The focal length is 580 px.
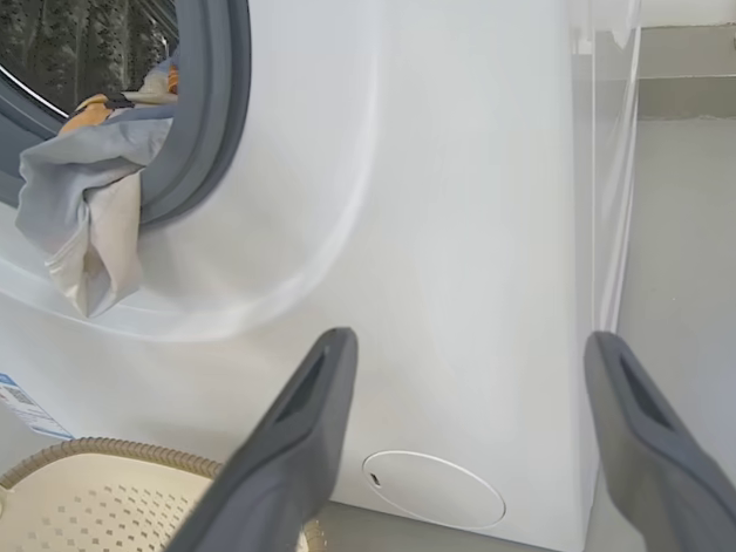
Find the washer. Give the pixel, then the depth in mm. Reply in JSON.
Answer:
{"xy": [430, 182], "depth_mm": 228}

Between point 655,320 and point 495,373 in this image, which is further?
point 655,320

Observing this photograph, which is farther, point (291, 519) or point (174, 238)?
point (174, 238)

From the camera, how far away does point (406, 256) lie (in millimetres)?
262

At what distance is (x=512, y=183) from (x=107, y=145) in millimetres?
230

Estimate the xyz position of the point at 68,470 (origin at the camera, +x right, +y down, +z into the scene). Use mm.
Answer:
(-228, 149, 476)

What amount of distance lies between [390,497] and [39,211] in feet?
1.026

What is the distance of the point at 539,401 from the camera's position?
300mm

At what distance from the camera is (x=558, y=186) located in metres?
0.206

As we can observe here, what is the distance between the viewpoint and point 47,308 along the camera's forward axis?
447mm

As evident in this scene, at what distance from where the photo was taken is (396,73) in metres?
0.202

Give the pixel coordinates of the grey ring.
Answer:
(219, 66)

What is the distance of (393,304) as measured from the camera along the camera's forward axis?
28.9 centimetres

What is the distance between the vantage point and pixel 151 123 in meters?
0.347

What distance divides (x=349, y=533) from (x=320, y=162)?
35.8 cm

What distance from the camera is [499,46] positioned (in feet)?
0.589

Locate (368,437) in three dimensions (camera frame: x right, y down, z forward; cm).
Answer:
(0.2, 11.0, 39.7)

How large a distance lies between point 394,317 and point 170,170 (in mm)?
140

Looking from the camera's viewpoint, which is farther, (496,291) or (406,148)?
(496,291)
